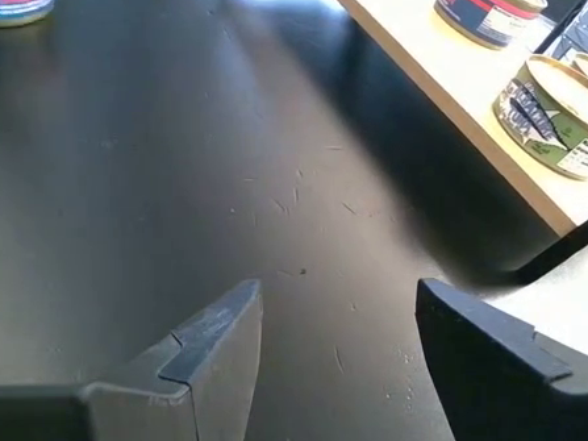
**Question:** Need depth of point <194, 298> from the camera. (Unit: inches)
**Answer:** about 6.5 inches

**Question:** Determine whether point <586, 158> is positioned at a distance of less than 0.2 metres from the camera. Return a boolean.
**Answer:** false

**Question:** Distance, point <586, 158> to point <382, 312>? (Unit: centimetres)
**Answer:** about 16.1 centimetres

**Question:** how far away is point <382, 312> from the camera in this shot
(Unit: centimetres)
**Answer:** about 19.7 centimetres

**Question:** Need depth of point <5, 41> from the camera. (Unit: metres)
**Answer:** about 0.217 metres

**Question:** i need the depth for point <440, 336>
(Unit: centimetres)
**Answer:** about 9.0 centimetres

